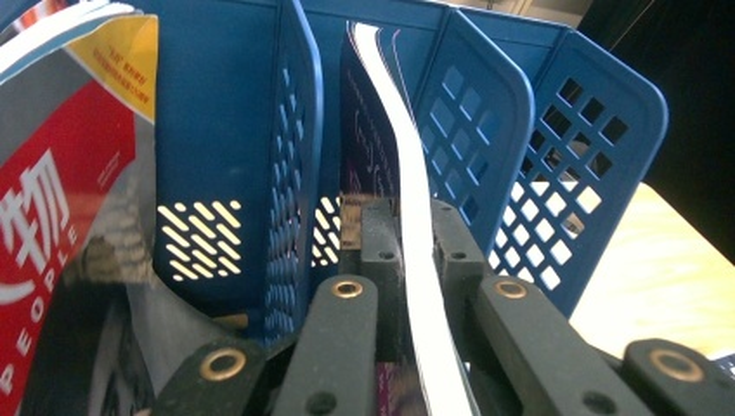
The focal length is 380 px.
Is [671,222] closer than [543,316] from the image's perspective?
No

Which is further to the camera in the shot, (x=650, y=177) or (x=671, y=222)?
(x=650, y=177)

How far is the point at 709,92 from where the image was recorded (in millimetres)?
1240

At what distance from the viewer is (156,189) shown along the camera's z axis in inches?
8.49

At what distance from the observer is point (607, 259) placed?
51.4cm

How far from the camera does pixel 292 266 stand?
169 millimetres

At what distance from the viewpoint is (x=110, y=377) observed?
0.158 m

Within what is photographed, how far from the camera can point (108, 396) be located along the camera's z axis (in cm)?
15.5

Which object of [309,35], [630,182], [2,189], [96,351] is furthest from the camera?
[630,182]

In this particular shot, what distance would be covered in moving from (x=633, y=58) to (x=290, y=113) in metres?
1.637

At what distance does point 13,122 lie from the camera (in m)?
0.091

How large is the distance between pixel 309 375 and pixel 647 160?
199mm

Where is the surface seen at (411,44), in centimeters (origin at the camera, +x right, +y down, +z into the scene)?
(2.2, -8.5, 19.5)

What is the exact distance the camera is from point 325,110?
0.210m

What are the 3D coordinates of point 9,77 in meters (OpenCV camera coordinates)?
(-0.086, -0.031, 0.090)

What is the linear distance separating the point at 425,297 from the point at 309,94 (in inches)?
2.99

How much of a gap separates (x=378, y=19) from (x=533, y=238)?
16.9 centimetres

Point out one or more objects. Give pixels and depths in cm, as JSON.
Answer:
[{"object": "blue divider", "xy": [290, 163], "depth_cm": 16.0}, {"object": "lattice-holed divider", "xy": [484, 137], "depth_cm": 16.9}]
